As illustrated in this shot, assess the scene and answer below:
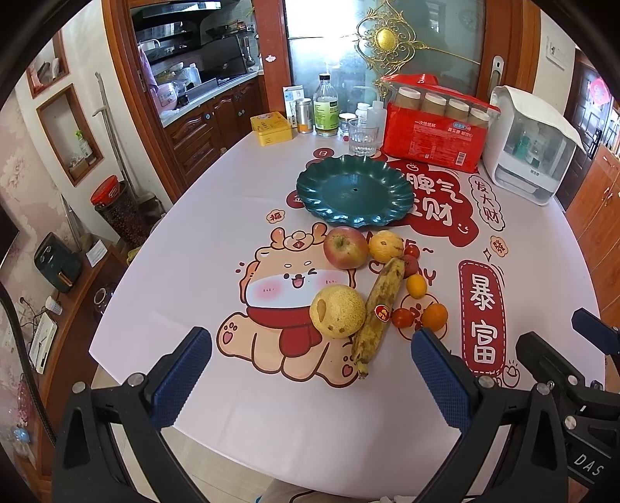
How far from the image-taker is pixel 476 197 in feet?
1.538

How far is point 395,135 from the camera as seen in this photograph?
0.512m

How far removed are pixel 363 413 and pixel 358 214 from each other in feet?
1.095

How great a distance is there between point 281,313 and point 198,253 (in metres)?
0.204

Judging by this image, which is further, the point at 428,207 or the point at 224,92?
the point at 224,92

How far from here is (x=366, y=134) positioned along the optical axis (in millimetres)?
523

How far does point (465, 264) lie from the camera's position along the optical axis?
14.21 inches

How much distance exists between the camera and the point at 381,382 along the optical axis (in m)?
0.269

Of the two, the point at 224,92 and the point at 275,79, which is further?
the point at 224,92

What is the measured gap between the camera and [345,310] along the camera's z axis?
26.0 cm

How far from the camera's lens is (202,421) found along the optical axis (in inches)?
9.67

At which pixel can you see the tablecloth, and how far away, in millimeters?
(202,232), 444 millimeters

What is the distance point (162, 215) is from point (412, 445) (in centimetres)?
167.4

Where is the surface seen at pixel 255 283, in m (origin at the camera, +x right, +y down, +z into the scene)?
(-0.083, 0.034, 0.367)

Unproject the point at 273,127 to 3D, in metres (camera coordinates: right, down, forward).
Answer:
(-0.103, -0.400, 0.620)

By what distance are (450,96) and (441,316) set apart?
0.523 meters

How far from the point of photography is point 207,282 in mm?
374

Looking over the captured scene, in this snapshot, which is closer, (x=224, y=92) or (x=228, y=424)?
(x=228, y=424)
